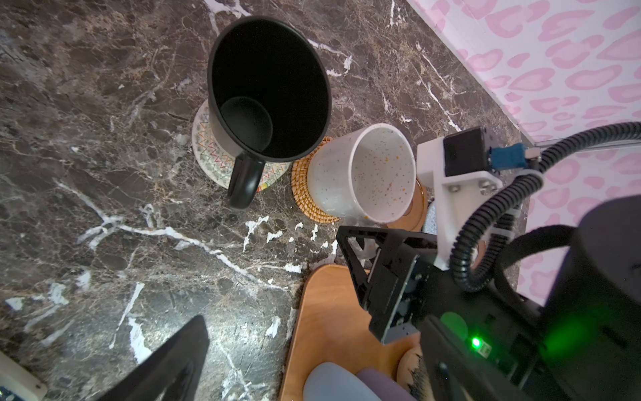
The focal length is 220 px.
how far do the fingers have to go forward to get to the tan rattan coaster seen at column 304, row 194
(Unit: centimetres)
19 centimetres
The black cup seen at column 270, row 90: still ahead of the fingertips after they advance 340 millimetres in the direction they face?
No
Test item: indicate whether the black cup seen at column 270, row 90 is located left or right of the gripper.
Left
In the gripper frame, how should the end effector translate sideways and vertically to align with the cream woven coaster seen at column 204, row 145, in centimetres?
Left 11 centimetres, then up 3 centimetres
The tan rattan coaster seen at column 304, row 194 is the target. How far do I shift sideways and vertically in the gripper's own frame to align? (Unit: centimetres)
Left 1 centimetre, then down 3 centimetres
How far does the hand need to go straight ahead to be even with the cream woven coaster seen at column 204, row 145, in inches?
6 inches
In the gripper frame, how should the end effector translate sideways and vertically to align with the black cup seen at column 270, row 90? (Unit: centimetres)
Left 4 centimetres, then up 8 centimetres
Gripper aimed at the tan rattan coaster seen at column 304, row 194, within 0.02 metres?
No
